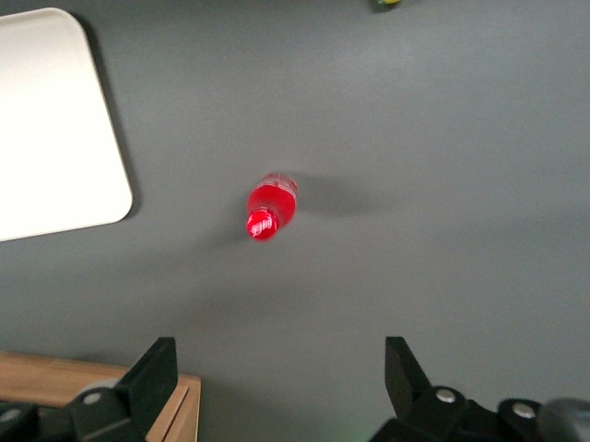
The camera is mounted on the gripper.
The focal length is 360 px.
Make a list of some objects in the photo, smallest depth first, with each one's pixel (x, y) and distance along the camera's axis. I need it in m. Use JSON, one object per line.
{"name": "red bottle", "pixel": [271, 205], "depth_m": 0.321}
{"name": "white tray", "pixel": [62, 168], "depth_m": 0.463}
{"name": "wooden box", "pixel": [44, 381], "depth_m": 0.494}

